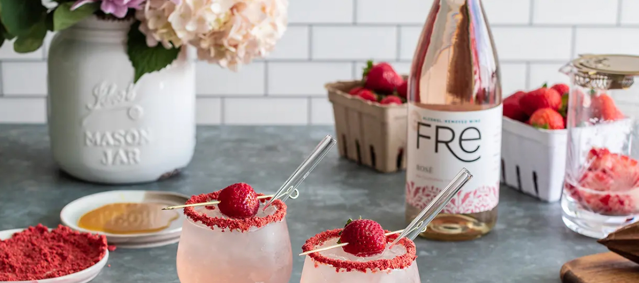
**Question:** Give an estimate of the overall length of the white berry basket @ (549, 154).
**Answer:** Looks like 11.9 centimeters.

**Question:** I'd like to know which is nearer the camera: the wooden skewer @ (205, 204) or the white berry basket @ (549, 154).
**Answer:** The closer one is the wooden skewer.

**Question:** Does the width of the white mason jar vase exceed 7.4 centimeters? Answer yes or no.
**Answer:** yes

